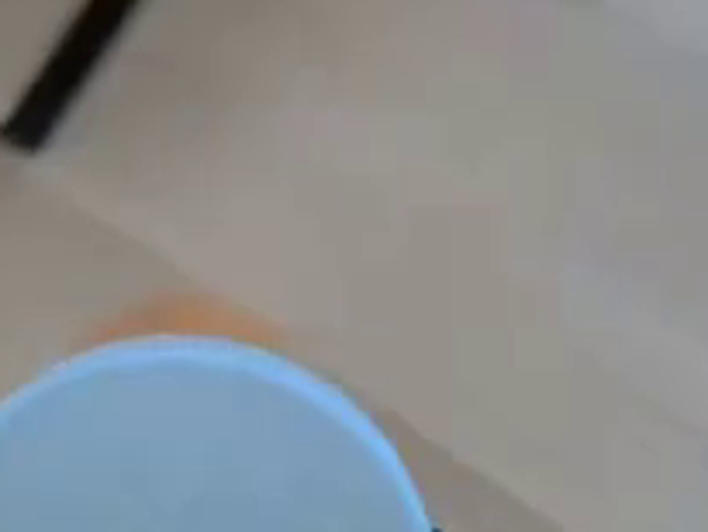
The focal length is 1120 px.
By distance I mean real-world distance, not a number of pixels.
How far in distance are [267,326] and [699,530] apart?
0.093m

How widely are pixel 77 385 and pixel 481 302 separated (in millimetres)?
157

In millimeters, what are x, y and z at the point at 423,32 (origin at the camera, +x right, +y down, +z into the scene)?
(12, -46, 240)

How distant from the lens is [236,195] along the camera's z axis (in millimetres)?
240

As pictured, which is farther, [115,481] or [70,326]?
[70,326]

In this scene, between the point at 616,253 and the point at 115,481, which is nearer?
the point at 115,481

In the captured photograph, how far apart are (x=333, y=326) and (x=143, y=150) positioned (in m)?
0.055

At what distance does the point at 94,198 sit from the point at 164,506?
0.162 metres

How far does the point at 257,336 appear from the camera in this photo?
0.783ft

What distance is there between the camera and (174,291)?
24.0cm

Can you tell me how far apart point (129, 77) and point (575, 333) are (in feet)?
0.346

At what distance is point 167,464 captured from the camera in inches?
3.49

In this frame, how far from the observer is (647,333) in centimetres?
23.7

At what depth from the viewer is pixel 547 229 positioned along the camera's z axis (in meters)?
0.238

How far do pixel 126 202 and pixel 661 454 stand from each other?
119mm

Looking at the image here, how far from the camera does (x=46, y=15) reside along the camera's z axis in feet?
0.798

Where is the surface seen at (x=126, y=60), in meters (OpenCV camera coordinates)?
(-0.049, -0.045, 0.242)

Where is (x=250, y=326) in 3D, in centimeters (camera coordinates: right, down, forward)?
(-2.2, 1.3, 23.9)

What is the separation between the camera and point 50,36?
24.3 centimetres

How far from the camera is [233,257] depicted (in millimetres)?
240
